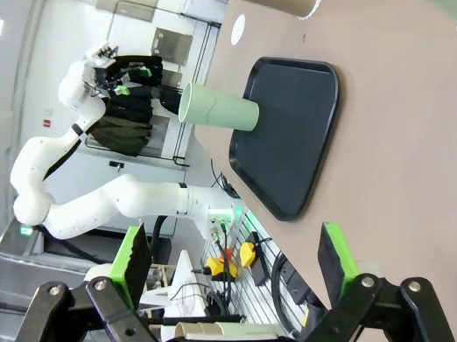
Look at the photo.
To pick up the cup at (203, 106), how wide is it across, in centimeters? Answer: I'd put it at 7.0 cm.
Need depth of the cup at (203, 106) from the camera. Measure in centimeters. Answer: 61.9 cm.
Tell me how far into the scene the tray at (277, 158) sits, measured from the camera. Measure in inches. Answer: It's roughly 22.6 in from the lens.
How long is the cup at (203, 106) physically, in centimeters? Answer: I'd guess 17.0 cm.
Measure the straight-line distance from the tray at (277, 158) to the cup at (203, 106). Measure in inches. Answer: ~7.0 in
